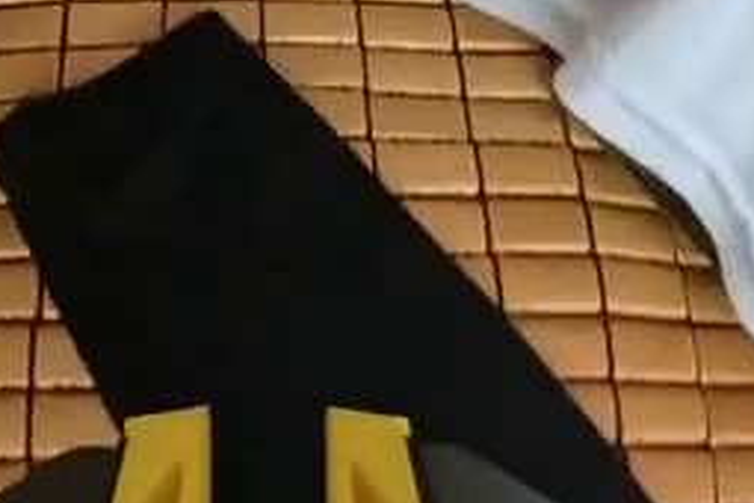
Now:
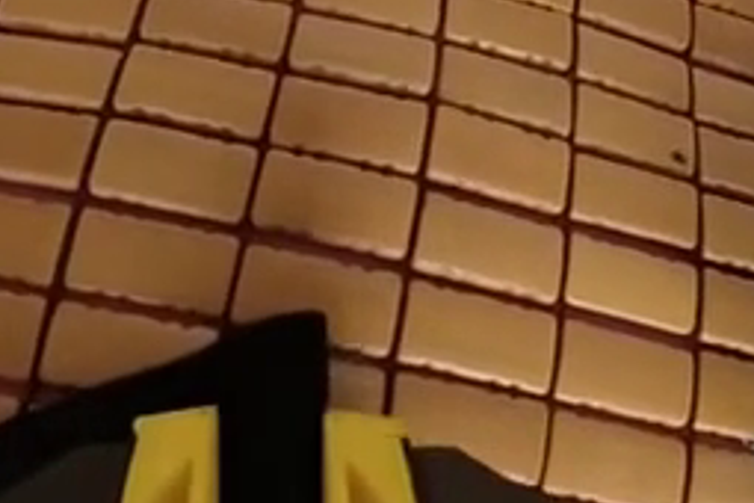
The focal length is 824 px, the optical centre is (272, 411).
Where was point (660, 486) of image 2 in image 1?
[437, 80]
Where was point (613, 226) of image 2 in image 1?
out of view
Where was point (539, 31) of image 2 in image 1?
out of view
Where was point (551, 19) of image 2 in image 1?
out of view
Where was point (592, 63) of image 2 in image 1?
out of view
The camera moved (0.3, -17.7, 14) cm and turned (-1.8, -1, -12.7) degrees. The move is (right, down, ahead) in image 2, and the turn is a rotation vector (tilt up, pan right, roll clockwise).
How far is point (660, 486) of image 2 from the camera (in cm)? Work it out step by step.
Same point in image 1: (437, 80)
Lens distortion: too large to triangulate
Depth ~ 24.1 cm
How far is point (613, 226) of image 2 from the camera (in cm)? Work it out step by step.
Same point in image 1: out of view, so can't triangulate
Depth ~ 25.8 cm
